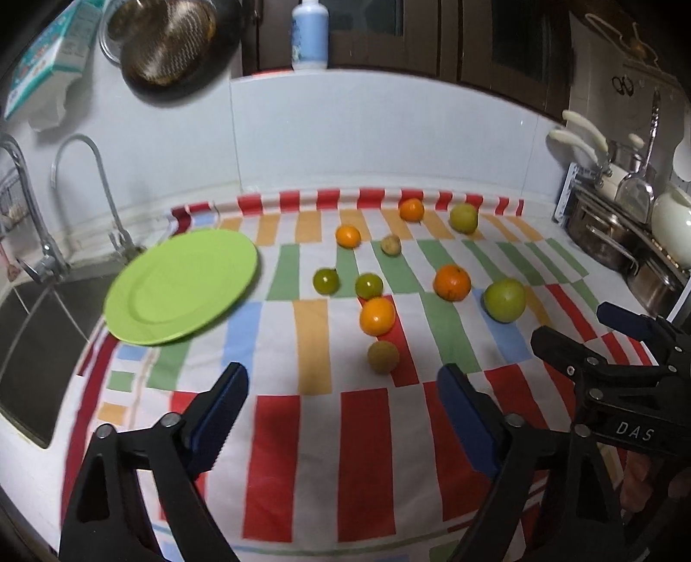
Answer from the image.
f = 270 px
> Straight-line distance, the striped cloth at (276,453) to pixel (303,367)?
About 78mm apart.
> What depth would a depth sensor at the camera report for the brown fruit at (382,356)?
That's 207mm.
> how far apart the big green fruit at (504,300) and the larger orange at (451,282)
approx 61mm
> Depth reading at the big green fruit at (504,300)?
Roughly 234mm from the viewpoint.
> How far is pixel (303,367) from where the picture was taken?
It's 218mm away.
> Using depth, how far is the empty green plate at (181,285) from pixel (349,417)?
I get 257mm.
